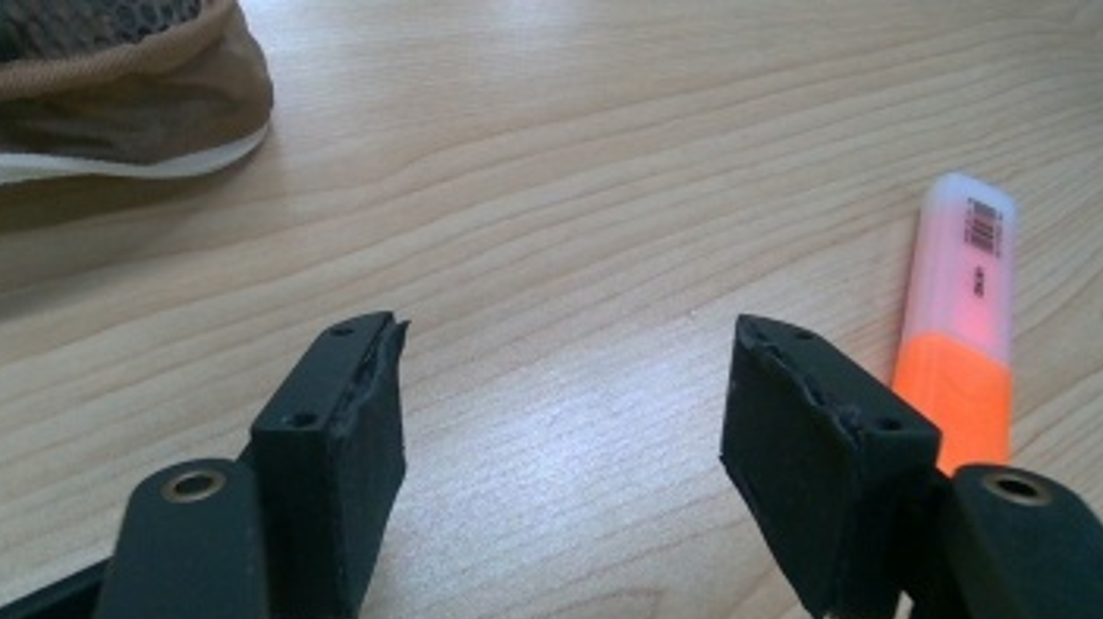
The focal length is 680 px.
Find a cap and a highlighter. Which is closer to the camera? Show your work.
Cap: at (985, 224), depth ≈ 19.4 cm
Highlighter: at (963, 337), depth ≈ 16.5 cm
Compare the depths: 16.5 < 19.4
Closer: highlighter
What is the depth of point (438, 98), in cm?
20.3
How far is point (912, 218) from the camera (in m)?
0.217
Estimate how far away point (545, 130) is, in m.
0.205
